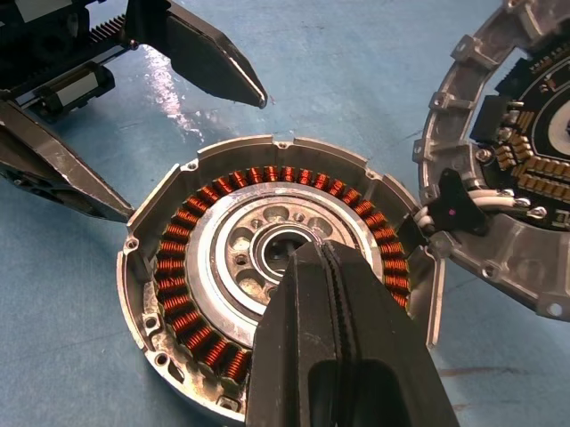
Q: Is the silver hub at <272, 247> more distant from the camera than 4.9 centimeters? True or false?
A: True.
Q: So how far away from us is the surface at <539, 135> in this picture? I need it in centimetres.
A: 9 centimeters.
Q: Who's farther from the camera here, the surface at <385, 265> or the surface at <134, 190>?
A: The surface at <134, 190>.
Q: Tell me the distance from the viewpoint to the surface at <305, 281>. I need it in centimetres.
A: 7 centimeters.
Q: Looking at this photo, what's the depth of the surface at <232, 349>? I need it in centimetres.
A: 10 centimeters.
